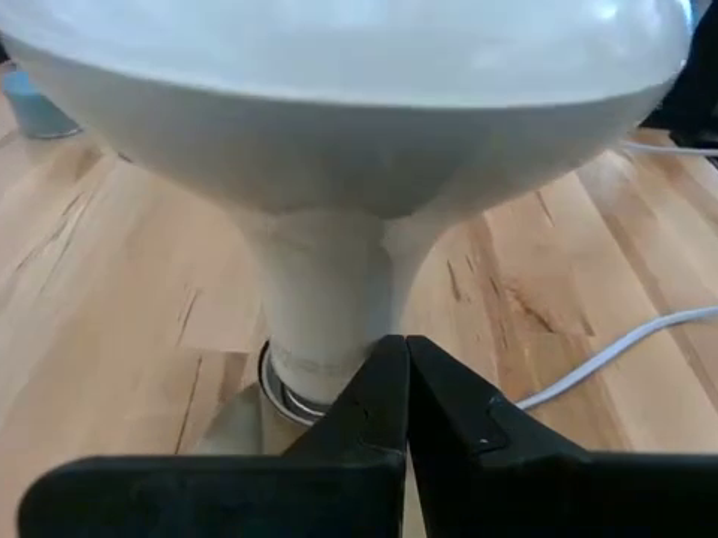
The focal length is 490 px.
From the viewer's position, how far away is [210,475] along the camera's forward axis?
3.5 cm

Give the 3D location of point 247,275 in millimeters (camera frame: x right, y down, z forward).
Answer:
(-62, 4, 270)

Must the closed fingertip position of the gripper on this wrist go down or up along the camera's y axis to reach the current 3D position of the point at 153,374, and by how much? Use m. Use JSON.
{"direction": "down", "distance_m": 0.027}

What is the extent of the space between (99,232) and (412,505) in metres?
0.234

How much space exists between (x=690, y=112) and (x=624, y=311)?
30.9cm

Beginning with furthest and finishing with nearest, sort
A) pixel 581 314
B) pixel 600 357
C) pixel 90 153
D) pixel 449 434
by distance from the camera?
pixel 90 153
pixel 581 314
pixel 600 357
pixel 449 434

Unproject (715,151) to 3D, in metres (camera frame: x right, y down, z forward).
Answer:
(0.311, -0.102, 0.414)

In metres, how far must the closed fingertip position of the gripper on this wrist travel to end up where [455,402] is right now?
0.037

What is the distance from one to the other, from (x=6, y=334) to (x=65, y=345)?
0.097ft

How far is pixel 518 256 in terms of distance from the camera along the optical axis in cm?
30.2

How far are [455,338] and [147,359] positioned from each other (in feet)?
0.486

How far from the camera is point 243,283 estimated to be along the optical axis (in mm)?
265

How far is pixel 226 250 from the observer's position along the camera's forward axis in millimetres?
285

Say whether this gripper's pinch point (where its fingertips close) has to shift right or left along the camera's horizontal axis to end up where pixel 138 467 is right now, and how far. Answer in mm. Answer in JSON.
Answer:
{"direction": "left", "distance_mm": 28}

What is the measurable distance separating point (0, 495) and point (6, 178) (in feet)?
0.764

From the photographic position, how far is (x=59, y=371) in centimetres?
21.4

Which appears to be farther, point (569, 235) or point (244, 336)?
point (569, 235)

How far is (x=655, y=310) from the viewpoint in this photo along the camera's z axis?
0.897 ft

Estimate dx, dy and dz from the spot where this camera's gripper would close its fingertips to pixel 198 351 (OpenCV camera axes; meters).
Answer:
(-0.087, 0.019, 0.119)

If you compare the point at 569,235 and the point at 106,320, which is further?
the point at 569,235

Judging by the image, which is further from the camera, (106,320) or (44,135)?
(44,135)

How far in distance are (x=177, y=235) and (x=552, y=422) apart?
229mm

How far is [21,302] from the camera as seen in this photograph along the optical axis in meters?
0.243

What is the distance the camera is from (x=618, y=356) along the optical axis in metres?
0.244

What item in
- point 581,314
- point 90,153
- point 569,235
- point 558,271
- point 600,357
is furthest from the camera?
point 90,153

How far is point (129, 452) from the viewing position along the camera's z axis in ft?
0.617

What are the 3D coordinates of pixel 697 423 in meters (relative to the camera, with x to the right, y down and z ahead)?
(0.156, 0.071, 0.217)
